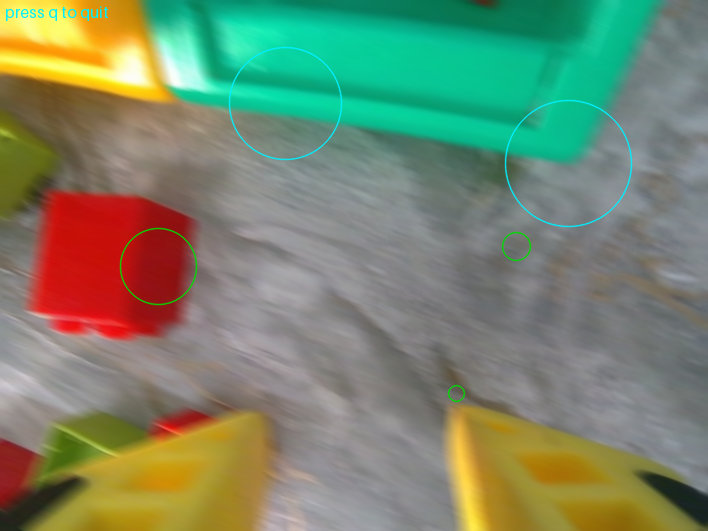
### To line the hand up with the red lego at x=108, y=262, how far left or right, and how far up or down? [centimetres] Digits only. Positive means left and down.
[+7.4, -1.9]

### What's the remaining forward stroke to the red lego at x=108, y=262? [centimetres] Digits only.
4.6

